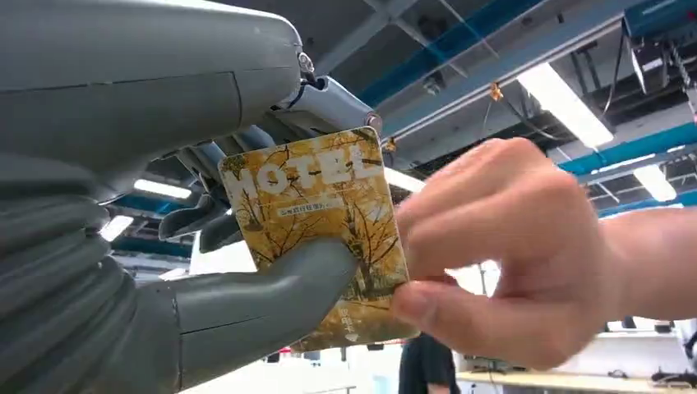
The spot at pixel column 443, row 354 sits 1.5 m from the camera.
